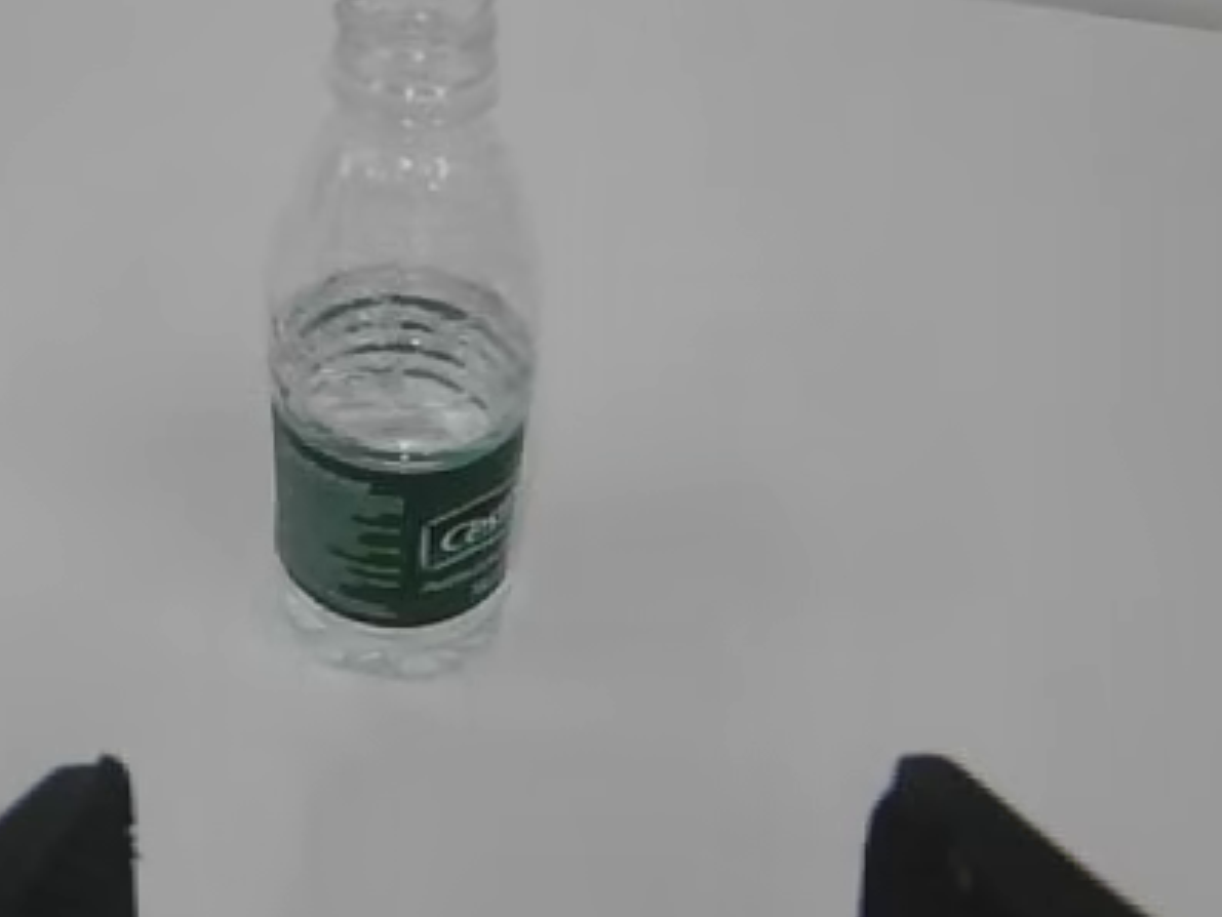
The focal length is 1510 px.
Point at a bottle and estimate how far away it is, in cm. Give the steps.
Pixel: (398, 287)
Opposite edges: (272, 315), (534, 315)
Size in pixels = 534 − 272 = 262 px
True size ≈ 5.4 cm
Depth = focal length × true size ÷ size in pixels = 1510 × 5.4 ÷ 262 = 31.1 cm
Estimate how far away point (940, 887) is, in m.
0.099
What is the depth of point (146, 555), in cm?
39.6
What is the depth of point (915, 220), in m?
0.522
